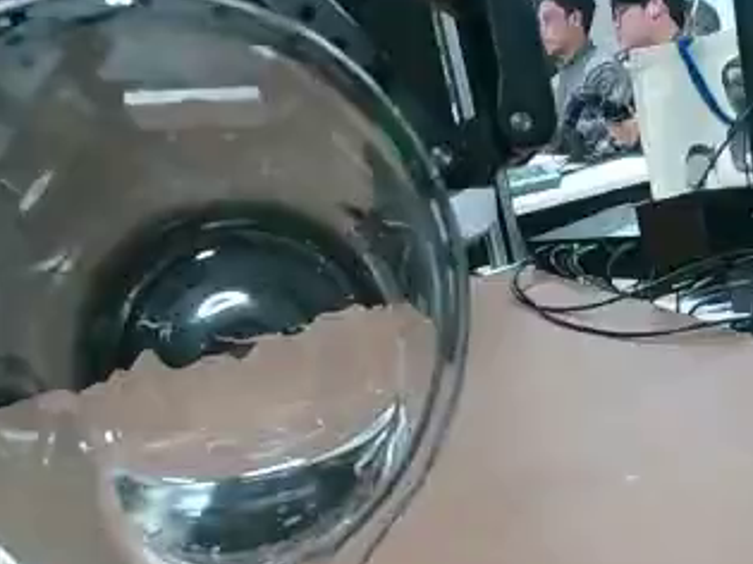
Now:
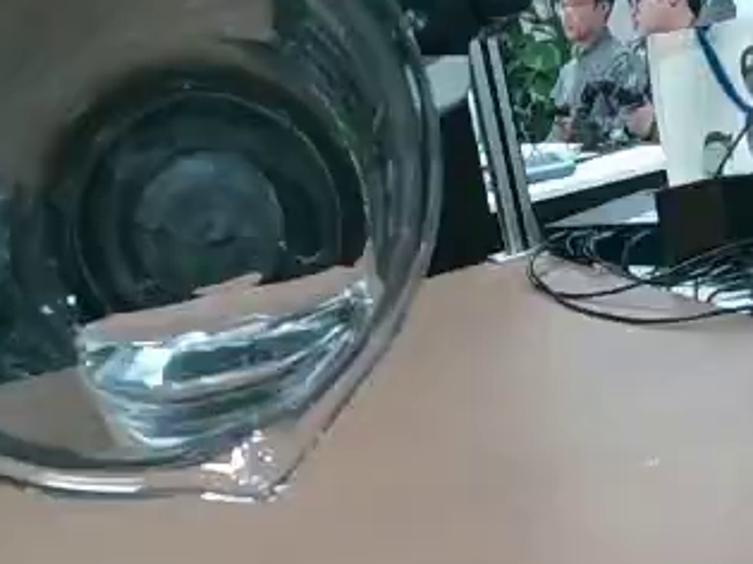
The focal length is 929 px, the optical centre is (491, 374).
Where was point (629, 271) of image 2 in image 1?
[613, 284]
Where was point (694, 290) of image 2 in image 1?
[676, 303]
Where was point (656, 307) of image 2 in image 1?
[639, 320]
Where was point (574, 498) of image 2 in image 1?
[554, 513]
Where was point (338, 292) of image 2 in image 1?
moved
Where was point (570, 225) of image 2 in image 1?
[554, 239]
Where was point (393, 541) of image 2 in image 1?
[374, 558]
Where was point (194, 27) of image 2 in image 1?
moved
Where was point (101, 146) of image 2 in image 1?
moved
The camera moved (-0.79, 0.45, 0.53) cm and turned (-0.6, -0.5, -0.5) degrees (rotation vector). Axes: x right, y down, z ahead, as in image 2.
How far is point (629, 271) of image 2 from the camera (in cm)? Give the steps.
In image 1: (613, 284)
Lens distortion: small
Corrected for the turn = (613, 284) rotated by (0.6, 0.5, 0.5) degrees = (622, 275)
Parallax in x = 622 - 629 = -7 px, too small to triangulate
Estimated depth: about 110.5 cm
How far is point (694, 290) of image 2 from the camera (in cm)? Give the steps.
In image 1: (676, 303)
Lens distortion: small
Corrected for the turn = (676, 303) rotated by (0.6, 0.5, 0.5) degrees = (685, 295)
Parallax in x = 685 - 694 = -9 px, too small to triangulate
Estimated depth: about 98.3 cm
